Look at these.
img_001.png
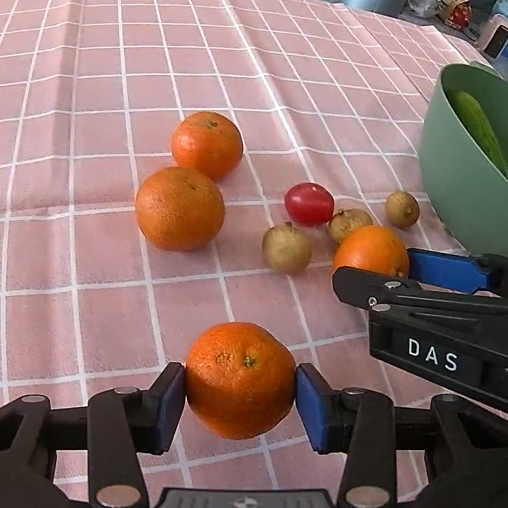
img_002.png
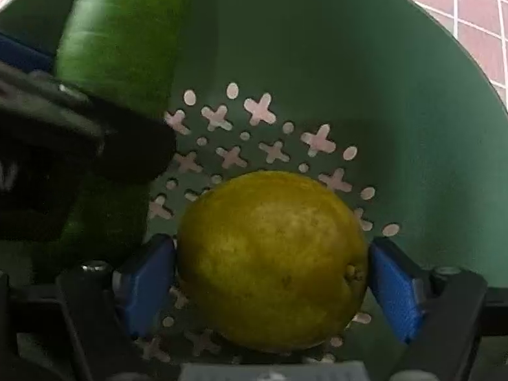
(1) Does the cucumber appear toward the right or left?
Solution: left
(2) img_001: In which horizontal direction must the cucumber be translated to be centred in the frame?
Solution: left
